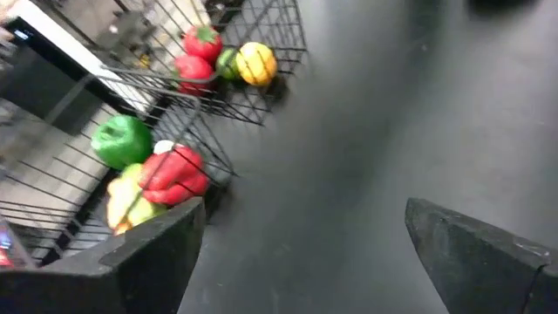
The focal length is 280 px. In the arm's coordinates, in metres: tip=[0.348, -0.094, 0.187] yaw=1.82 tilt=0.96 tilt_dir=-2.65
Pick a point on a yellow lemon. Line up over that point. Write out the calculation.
Yellow lemon: pixel (256, 62)
Spot straight below the gripper: (361, 285)
Gap right in the image: about -0.098 m
Gap up in the image: about 0.299 m
Image right, in the arm's axes = (cos(yaw), sin(yaw)) = (cos(1.82), sin(1.82)) = (-0.247, 0.969)
Image up, in the arm's axes = (-sin(yaw), cos(yaw)) = (-0.969, -0.247)
Move = gap right * image right + gap up * image up = -0.098 * (-0.247, 0.969) + 0.299 * (-0.969, -0.247) = (-0.266, -0.169) m
New position = tip + move = (0.348, -0.094) + (-0.266, -0.169) = (0.082, -0.263) m
Length of the move = sqrt((-0.266)^2 + (-0.169)^2) = 0.315 m
Lined up to begin with (within 0.02 m)? 0.315 >= 0.02, so no
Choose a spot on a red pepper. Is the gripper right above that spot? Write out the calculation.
Red pepper: pixel (179, 182)
Spot straight below the gripper: (361, 285)
Gap right in the image: about -0.192 m
Gap up in the image: about 0.119 m
Image right, in the arm's axes = (cos(yaw), sin(yaw)) = (cos(1.82), sin(1.82)) = (-0.247, 0.969)
Image up, in the arm's axes = (-sin(yaw), cos(yaw)) = (-0.969, -0.247)
Move = gap right * image right + gap up * image up = -0.192 * (-0.247, 0.969) + 0.119 * (-0.969, -0.247) = (-0.068, -0.215) m
New position = tip + move = (0.348, -0.094) + (-0.068, -0.215) = (0.280, -0.309) m
Length of the move = sqrt((-0.068)^2 + (-0.215)^2) = 0.225 m
Lined up (within 0.02 m)? 0.225 >= 0.02, so no
